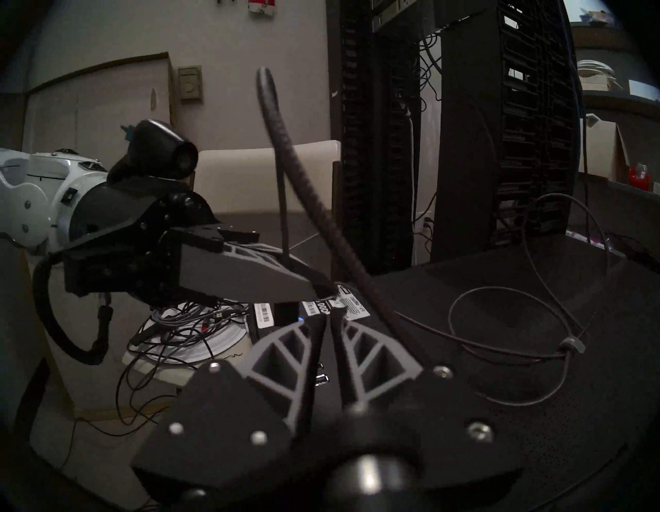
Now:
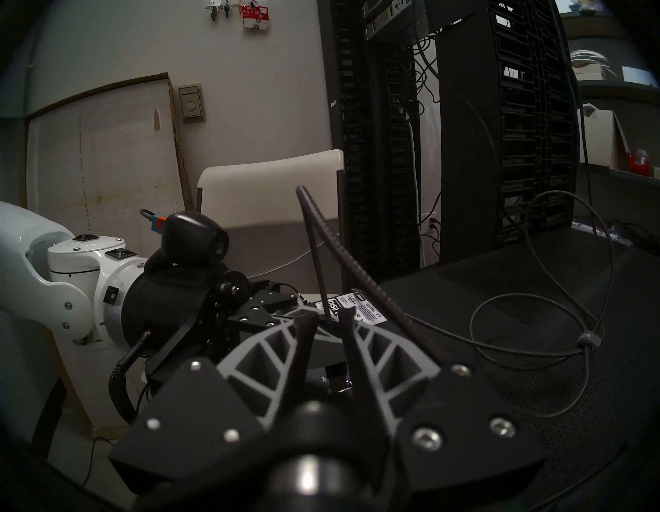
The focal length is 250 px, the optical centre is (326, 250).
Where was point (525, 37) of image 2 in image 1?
[532, 39]
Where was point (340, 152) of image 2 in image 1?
[338, 143]
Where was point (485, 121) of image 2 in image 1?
[486, 120]
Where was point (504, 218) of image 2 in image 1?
[498, 221]
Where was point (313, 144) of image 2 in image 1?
[311, 134]
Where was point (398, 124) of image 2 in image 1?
[399, 119]
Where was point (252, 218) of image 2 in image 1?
[244, 205]
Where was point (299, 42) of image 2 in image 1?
[304, 29]
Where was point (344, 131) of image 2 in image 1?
[343, 122]
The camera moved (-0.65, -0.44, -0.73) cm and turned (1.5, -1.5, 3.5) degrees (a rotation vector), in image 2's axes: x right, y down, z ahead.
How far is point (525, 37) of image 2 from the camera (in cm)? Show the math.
Match in image 1: (532, 39)
Lens distortion: too large to triangulate
Depth ~ 32.9 cm
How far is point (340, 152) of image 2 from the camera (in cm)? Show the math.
Match in image 1: (338, 143)
Lens distortion: small
With the camera's turn undone = (338, 143) rotated by (-1.5, 1.5, -3.5) degrees = (338, 150)
Shift in x = 338 - 340 = -2 px, too small to triangulate
Depth ~ 72.8 cm
